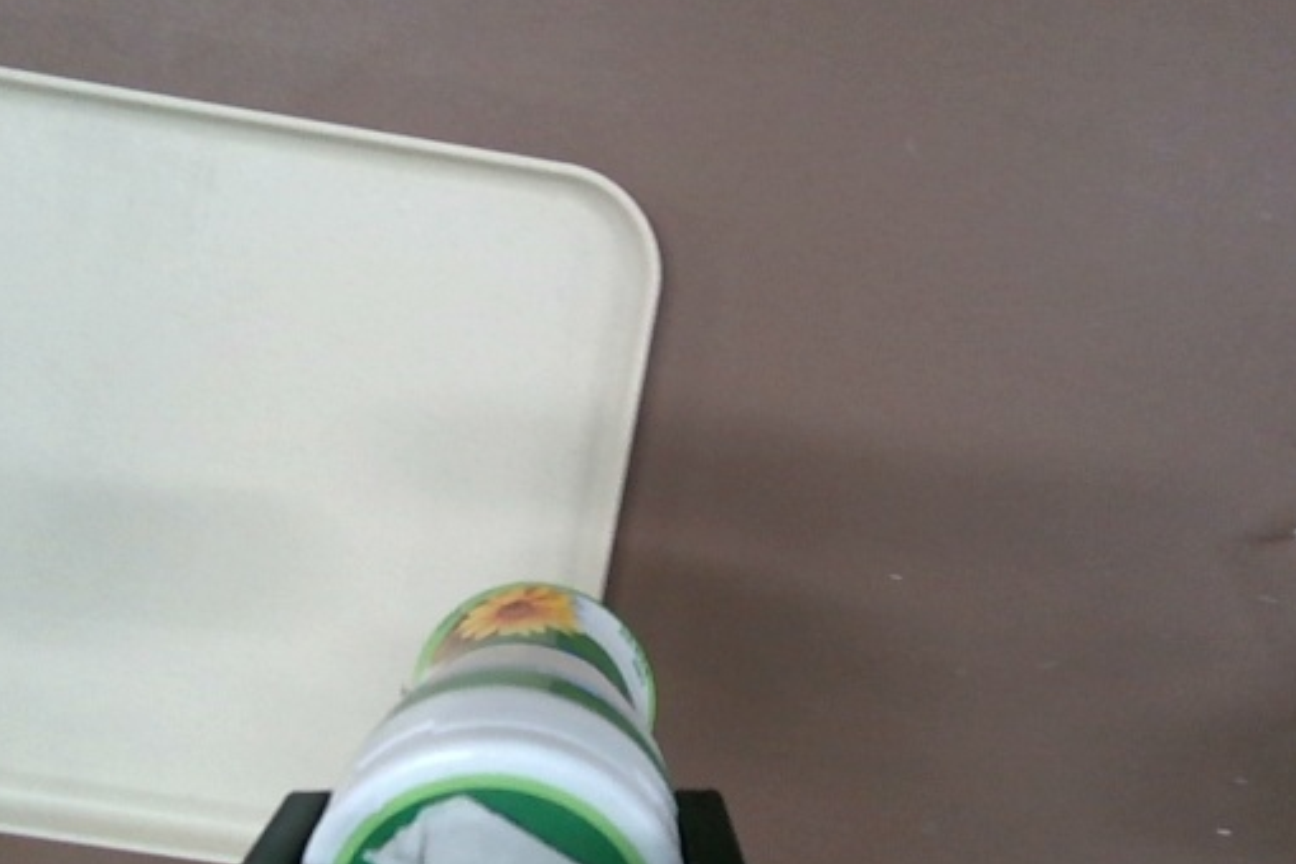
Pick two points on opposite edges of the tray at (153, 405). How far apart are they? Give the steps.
True span ≈ 27.3 cm
Edges: (82, 840), (210, 104)
Apparent span = √((210 - 82)² + (840 - 104)²) = 747 px
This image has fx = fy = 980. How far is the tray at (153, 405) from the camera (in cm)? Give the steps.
Depth = focal length × true span / apparent span = 980 × 27.3 / 747 = 35.8 cm
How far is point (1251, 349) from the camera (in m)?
0.333
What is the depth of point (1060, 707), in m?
0.367
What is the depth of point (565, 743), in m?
0.130
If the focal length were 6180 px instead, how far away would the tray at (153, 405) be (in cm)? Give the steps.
Depth = focal length × true span / apparent span = 6180 × 27.3 / 747 = 225.9 cm
